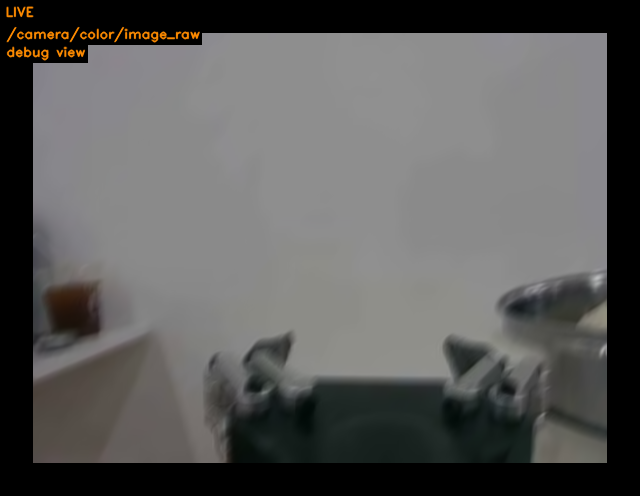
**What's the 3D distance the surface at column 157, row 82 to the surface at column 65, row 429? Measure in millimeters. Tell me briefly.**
approx 663 mm

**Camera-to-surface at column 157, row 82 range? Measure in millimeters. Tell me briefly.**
Roughly 709 mm.

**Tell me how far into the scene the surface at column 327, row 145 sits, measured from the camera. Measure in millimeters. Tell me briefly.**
Maybe 668 mm.

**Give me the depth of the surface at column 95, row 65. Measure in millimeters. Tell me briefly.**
Around 726 mm.

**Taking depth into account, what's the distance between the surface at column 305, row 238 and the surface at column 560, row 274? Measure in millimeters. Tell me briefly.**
Best guess: 440 mm.

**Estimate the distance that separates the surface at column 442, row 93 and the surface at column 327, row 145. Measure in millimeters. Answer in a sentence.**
They're about 215 mm apart.

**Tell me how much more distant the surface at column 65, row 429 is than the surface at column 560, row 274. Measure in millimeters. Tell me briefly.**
Close to 140 mm.

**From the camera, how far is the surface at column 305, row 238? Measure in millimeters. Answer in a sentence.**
Its depth is about 679 mm.

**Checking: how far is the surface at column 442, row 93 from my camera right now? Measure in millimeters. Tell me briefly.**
Depth: 639 mm.

